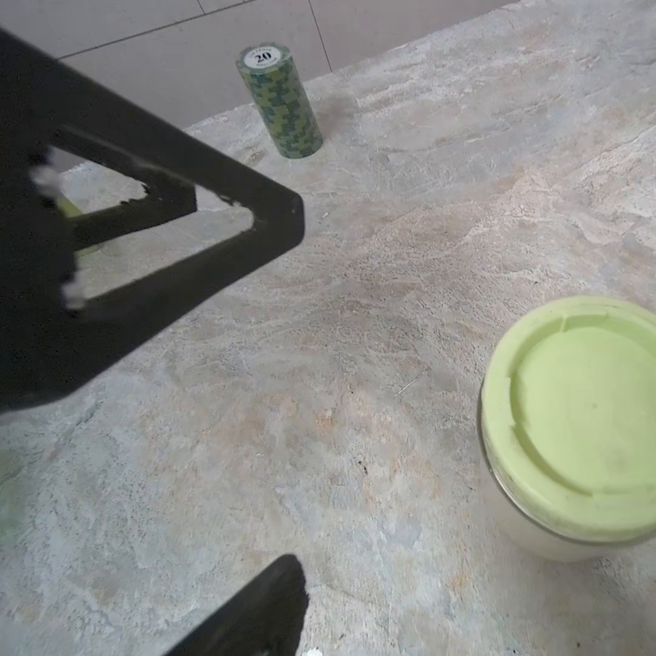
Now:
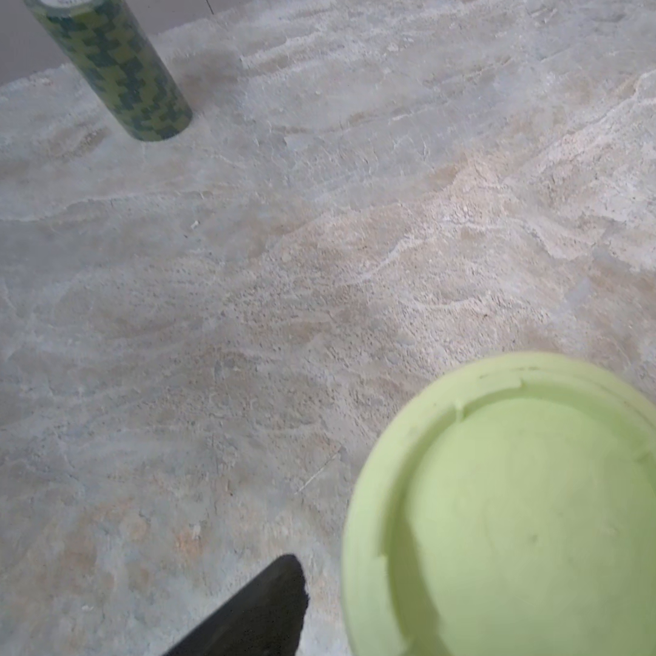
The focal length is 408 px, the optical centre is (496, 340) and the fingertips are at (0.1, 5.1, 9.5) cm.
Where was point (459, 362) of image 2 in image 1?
[515, 314]
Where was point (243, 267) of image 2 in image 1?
[359, 244]
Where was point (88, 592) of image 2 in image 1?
[260, 445]
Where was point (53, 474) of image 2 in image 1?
[236, 372]
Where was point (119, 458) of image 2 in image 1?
[278, 364]
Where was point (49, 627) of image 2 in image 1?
[237, 464]
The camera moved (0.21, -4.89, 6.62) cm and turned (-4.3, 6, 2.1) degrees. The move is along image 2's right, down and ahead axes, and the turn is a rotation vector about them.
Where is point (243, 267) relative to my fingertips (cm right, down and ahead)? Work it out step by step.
Same point in image 1: (359, 244)
Lens distortion: small
Corrected for the turn = (359, 244) rotated by (4.3, -6, -2.1) degrees = (302, 212)
Shift in x = 302 - 243 = 59 px
Pixels from centre = 302 - 496 = -194 px
Depth = (focal length * move right - pixels from centre * move ahead) / shift = (408 * 0.21 - (-194) * 6.62) / 59 = (85.68 - (-1284.28)) / 59 = 1369.96 / 59 = 23.2 cm
Right of the camera ~ -14.4 cm
Down from the camera ~ -3.9 cm
From the fingertips = (right, down, depth) - fingertips = (-14.4, -3.9, 23.2) - (0.1, 5.1, 9.5) = (-14.5, -9.0, 13.7) cm
Between the fingers? no
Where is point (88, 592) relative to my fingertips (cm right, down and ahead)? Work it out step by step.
Same point in image 1: (260, 445)
Lens distortion: small
Corrected for the turn = (260, 445) rotated by (4.3, -6, -2.1) degrees = (208, 429)
Shift in y = 429 - 592 = -163 px
Pixels from centre = 429 - 340 = 89 px
Depth = (focal length * move down - pixels from centre * move ahead) / shift = (408 * (-4.89) - 89 * 6.62) / (-163) = (-1995.12 - 589.18) / (-163) = -2584.3 / (-163) = 15.9 cm
Right of the camera ~ -16.0 cm
Down from the camera ~ 9.2 cm
From the fingertips = (right, down, depth) - fingertips = (-16.0, 9.2, 15.9) - (0.1, 5.1, 9.5) = (-16.1, 4.1, 6.4) cm
Between the fingers? no
